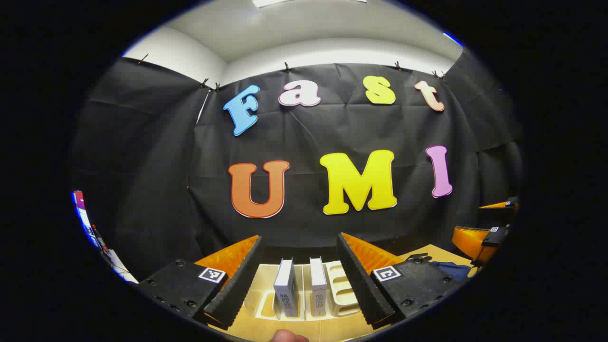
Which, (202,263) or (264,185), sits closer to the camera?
(202,263)

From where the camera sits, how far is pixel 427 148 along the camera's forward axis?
57.2cm

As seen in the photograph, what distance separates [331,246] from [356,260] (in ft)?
1.902

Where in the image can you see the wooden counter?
[327,330]

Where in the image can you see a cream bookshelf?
(339,292)

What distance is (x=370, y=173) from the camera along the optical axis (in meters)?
0.635

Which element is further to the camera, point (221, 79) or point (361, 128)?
point (221, 79)

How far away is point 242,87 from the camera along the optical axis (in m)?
0.836

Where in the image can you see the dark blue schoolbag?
(454,270)

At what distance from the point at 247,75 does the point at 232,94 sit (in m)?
0.278

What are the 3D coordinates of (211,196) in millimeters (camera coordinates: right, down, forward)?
(-511, 152, 711)

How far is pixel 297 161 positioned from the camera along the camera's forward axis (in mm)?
708

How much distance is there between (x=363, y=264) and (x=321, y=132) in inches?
27.72

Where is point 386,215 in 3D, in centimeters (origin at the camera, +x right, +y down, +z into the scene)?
(38.1, 22.2, 58.6)

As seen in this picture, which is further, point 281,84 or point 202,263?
point 281,84

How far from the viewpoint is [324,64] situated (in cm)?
77.5

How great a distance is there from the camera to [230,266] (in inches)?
3.08

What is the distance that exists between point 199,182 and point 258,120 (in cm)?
53.7

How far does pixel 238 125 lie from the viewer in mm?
794

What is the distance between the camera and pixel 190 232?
2.073 feet
